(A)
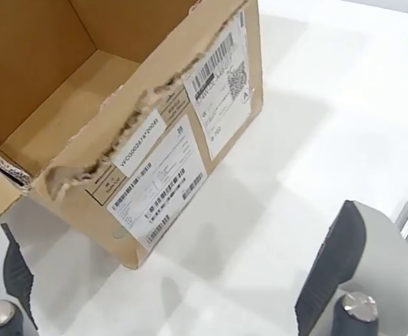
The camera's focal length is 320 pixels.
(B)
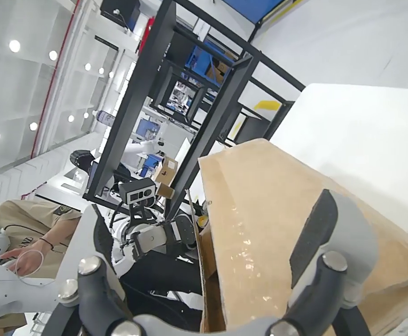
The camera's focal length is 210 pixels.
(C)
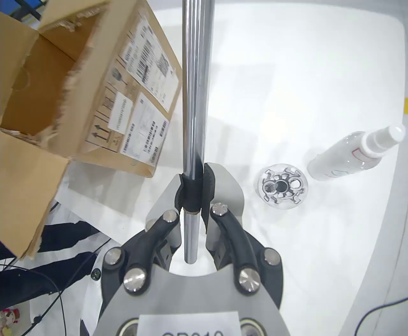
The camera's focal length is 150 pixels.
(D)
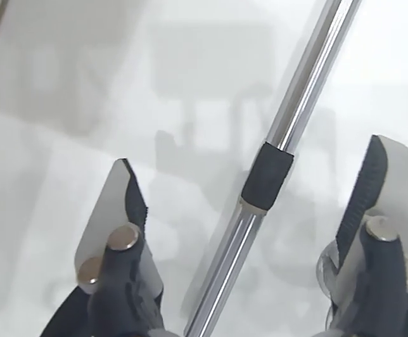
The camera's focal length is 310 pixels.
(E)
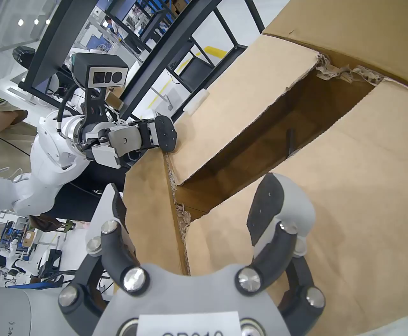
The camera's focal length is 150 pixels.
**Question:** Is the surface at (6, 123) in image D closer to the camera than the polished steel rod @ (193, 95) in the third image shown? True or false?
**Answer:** false

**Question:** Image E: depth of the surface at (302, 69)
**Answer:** approx. 5.9 inches

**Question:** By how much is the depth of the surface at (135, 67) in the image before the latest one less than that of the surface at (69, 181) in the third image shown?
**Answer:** 8.1 inches

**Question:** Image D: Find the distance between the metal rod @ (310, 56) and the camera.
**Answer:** approx. 6.1 inches

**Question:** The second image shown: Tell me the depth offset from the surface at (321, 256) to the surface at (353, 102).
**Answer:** approx. 14.1 inches

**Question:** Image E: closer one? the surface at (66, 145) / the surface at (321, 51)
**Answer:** the surface at (321, 51)

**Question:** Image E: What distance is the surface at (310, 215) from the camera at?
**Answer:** approx. 2.9 inches

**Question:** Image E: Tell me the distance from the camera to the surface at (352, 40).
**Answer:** approx. 4.6 inches

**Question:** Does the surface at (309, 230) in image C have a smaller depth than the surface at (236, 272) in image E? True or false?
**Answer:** false

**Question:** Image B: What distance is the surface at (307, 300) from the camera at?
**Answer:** approx. 2.3 inches

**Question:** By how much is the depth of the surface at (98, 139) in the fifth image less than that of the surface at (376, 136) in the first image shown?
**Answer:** 4.0 inches

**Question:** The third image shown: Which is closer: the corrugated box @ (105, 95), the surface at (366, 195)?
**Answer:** the corrugated box @ (105, 95)

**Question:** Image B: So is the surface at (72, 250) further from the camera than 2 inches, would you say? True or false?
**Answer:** true

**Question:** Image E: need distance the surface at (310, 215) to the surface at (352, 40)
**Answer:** approx. 6.5 inches

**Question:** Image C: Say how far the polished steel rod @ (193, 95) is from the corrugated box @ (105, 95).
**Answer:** approx. 5.6 inches

